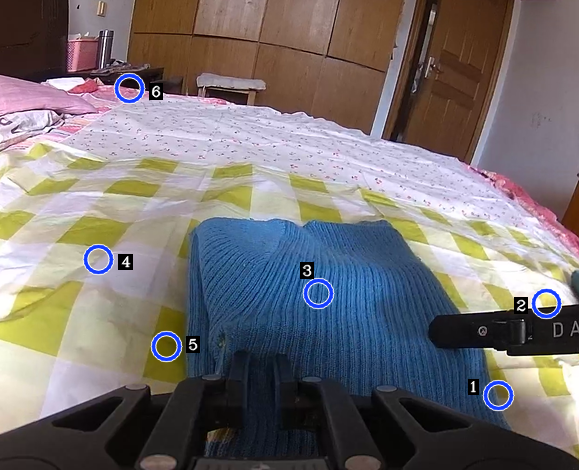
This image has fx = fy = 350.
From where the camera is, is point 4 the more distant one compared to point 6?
nope

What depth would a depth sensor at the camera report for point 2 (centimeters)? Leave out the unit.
37.9

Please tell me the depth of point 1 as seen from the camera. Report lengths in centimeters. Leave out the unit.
21.7

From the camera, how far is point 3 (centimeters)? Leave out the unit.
20.1

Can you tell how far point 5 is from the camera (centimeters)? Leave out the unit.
19.1

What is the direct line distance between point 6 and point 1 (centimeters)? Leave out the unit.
138.0

